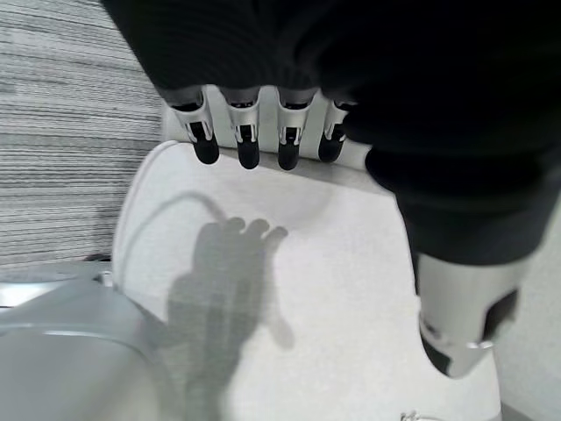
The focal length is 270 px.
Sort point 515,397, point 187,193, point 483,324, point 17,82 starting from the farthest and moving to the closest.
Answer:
point 17,82 > point 515,397 > point 187,193 > point 483,324

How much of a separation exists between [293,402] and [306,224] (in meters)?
0.183

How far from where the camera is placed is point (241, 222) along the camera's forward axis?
0.283 meters

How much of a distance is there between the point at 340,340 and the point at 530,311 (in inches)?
14.23

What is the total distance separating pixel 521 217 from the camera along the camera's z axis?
0.191ft

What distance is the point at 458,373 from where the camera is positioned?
86 millimetres

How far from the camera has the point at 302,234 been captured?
0.987ft

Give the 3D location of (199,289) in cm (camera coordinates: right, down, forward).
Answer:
(-8.4, 6.2, 26.5)

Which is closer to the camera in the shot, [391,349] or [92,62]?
[391,349]

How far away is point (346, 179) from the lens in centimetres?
32.7

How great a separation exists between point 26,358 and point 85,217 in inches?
20.47

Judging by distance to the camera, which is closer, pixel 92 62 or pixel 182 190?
pixel 182 190

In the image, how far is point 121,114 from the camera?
0.636m

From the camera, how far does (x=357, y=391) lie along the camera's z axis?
0.304m

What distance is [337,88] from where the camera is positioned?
0.067 metres

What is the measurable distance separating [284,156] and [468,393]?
40.7 cm

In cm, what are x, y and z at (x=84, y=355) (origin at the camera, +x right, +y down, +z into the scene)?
(-13.0, 8.4, 17.7)

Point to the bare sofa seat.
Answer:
[332,263]
